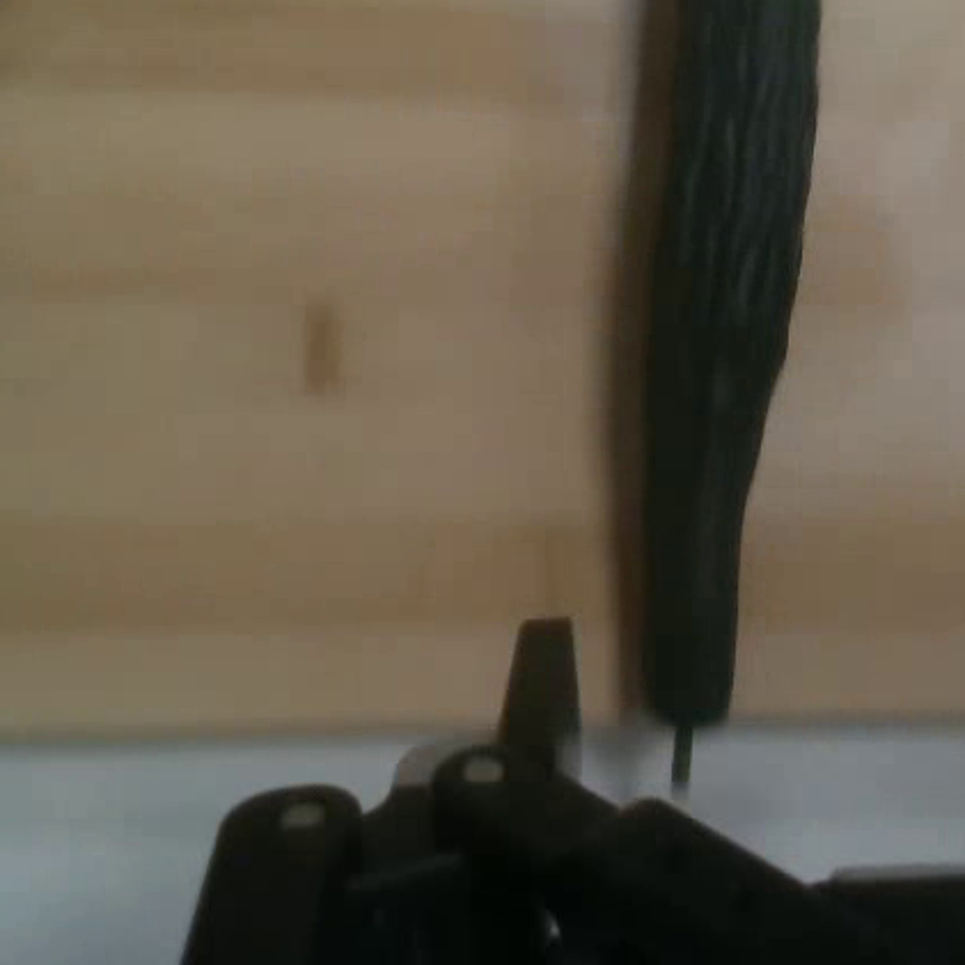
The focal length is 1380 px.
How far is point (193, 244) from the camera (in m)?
0.31
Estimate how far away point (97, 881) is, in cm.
28.5
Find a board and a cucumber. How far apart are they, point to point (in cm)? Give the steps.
Board: at (232, 324), depth ≈ 30.9 cm
Cucumber: at (730, 303), depth ≈ 30.7 cm
Gap in the image plane ≈ 11.1 cm
Depth gap = 30.9 − 30.7 = 0.2 cm
Distance = √(gap in the image plane² + depth gap²) = √(11.1² + 0.2²) = 11.1 cm
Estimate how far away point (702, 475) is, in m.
0.30
